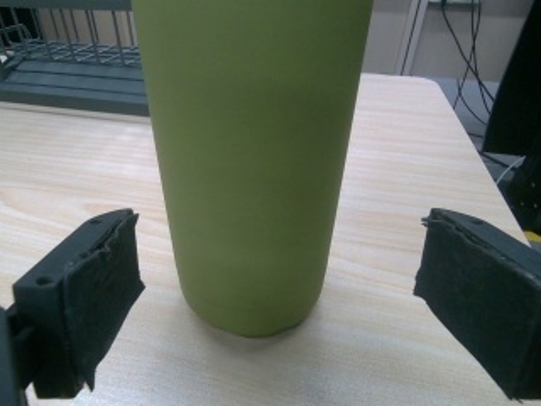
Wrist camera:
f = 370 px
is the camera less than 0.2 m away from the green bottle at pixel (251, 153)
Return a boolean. true
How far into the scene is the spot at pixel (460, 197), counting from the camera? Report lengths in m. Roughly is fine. 0.26 m from the camera.
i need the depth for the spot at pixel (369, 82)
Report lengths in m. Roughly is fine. 0.47 m, roughly.
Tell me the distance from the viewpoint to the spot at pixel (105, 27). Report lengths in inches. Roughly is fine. 64 in or so.
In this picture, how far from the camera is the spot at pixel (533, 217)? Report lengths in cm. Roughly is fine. About 136 cm.
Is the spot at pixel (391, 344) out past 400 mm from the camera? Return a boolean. false
